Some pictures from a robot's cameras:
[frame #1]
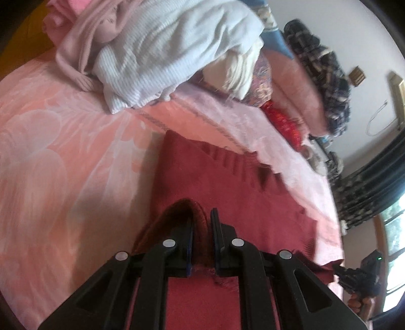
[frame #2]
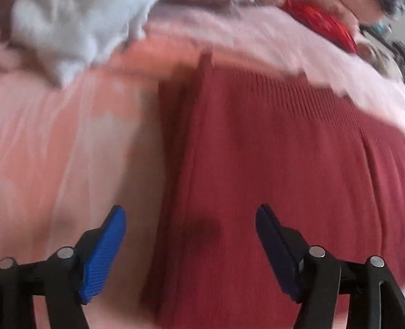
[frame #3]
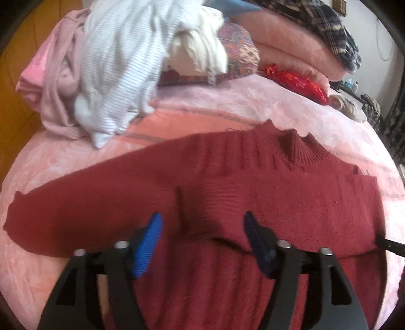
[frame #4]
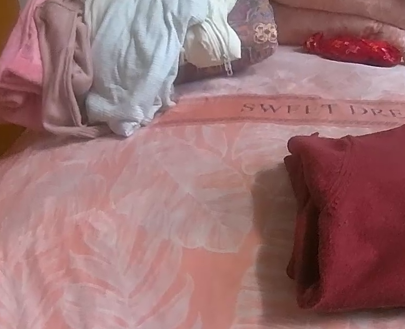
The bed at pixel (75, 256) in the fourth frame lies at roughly 39.5 cm from the camera.
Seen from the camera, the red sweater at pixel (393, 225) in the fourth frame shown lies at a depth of 26.4 cm.
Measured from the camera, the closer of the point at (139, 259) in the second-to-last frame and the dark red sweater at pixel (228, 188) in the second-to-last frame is the point at (139, 259) in the second-to-last frame.
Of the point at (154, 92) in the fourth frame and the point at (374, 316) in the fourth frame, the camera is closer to the point at (374, 316) in the fourth frame.
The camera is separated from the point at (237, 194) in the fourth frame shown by 42.1 cm.
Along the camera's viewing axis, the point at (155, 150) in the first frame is 24.8 cm out.
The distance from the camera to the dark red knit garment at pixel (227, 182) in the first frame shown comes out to 27.2 cm.
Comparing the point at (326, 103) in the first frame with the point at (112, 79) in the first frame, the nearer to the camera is the point at (112, 79) in the first frame.
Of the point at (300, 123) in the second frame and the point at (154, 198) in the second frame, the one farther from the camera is the point at (300, 123) in the second frame.
